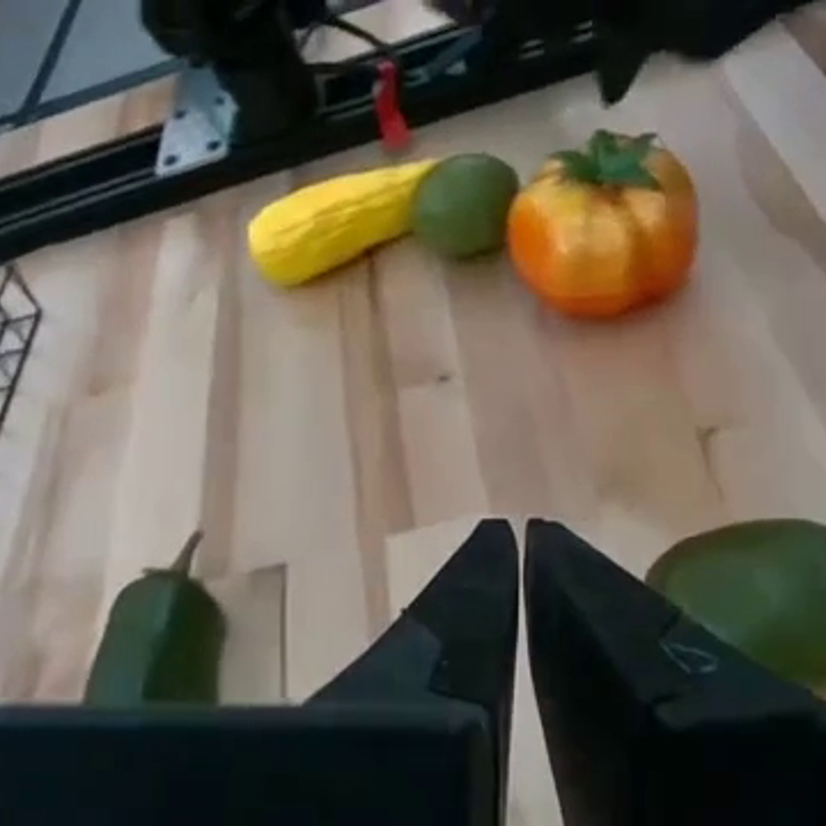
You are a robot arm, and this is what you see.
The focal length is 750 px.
If the image is rotated 180 degrees, which side of the yellow corn cob does the tomato at <606, 214> end up on: right or left?
Left.
To carry something from the yellow corn cob over to the tomato at <606, 214>, which direction in the camera image does the arm travel, left or right?
Right.
